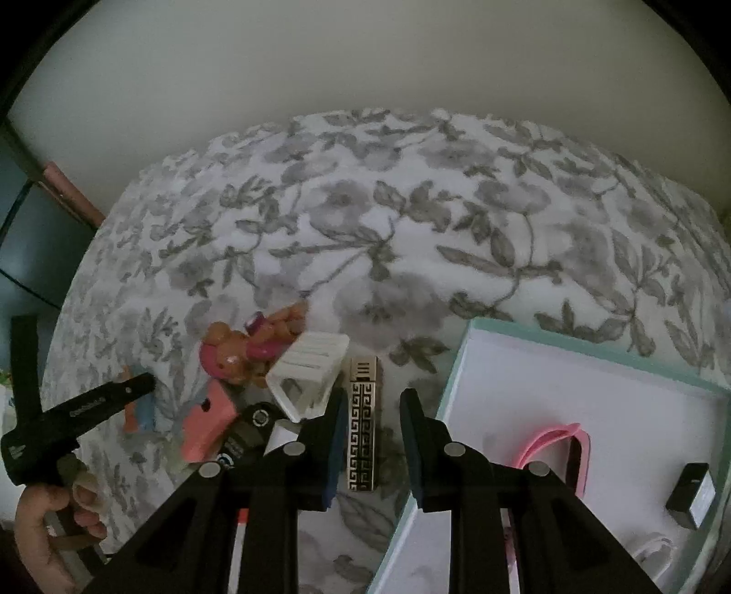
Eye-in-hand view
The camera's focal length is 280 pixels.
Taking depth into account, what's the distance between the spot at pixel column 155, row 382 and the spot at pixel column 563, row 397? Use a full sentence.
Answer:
The 3D distance between the spot at pixel column 155, row 382 and the spot at pixel column 563, row 397 comes to 341 mm.
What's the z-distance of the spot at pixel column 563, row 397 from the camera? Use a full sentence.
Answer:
The image puts the spot at pixel column 563, row 397 at a depth of 142 mm.
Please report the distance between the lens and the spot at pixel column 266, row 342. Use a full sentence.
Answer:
The camera depth at the spot at pixel column 266, row 342 is 172 mm.
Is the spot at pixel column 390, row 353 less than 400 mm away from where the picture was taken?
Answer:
yes
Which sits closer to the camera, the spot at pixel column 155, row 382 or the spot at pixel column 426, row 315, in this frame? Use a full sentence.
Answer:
Looking at the spot at pixel column 155, row 382 and the spot at pixel column 426, row 315, the camera sits closer to the spot at pixel column 426, row 315.
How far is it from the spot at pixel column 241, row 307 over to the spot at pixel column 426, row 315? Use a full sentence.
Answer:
The spot at pixel column 241, row 307 and the spot at pixel column 426, row 315 are 150 mm apart.
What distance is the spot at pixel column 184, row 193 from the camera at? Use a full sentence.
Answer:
The spot at pixel column 184, row 193 has a depth from the camera of 333 mm.
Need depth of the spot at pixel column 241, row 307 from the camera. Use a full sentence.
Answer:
From the viewpoint of this photo, the spot at pixel column 241, row 307 is 220 mm away.
